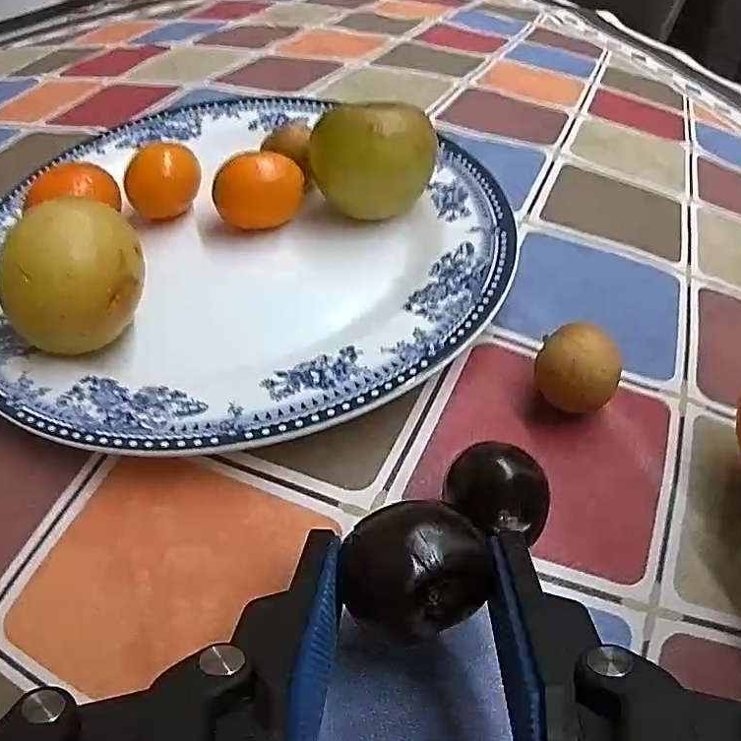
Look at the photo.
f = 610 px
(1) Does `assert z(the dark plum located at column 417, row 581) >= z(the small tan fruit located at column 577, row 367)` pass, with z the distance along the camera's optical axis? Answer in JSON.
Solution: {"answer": "no"}
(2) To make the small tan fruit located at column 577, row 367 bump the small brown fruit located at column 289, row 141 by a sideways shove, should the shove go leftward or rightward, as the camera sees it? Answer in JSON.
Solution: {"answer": "leftward"}
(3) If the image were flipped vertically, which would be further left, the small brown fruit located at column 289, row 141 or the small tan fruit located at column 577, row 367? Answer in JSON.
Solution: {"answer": "the small brown fruit"}
